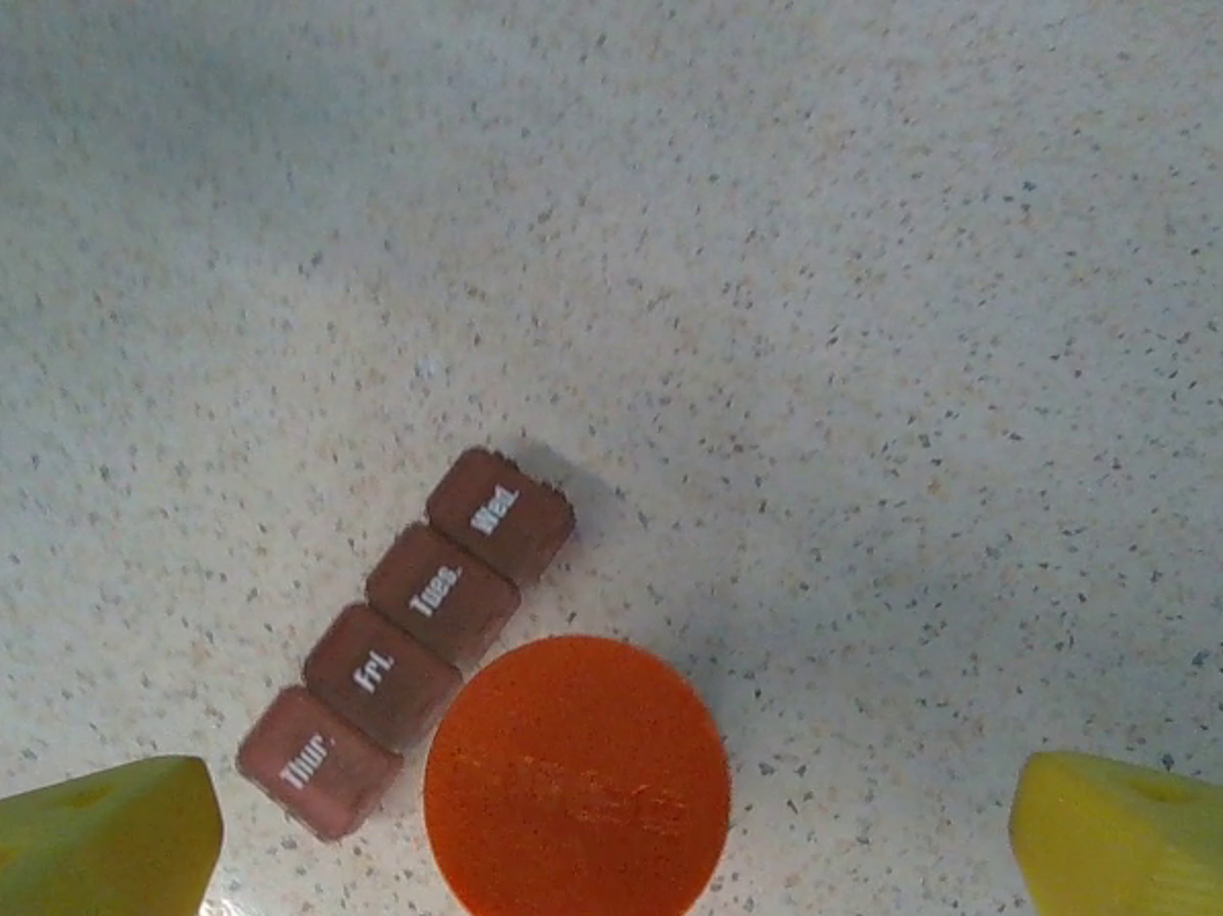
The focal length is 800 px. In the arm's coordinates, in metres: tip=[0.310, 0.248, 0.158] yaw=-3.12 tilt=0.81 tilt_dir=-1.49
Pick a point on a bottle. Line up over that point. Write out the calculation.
Bottle: pixel (577, 794)
Spot straight below the gripper: (624, 794)
Error right in the picture ≈ -0.007 m
Error up in the picture ≈ 0.000 m
Picture right, in the arm's axes = (cos(yaw), sin(yaw)) = (cos(-3.12), sin(-3.12)) = (-1.000, -0.022)
Picture up, in the arm's axes = (-sin(yaw), cos(yaw)) = (0.022, -1.000)
Move = error right × picture right + error up × picture up = -0.007 × (-1.000, -0.022) + 0.000 × (0.022, -1.000) = (0.007, 0.000) m
Target = tip + move = (0.310, 0.248) + (0.007, 0.000) = (0.317, 0.248) m
Distance to move = √(0.007² + 0.000²) = 0.007 m
Lined up to begin with (within 0.02 m)? 0.007 < 0.02, so yes
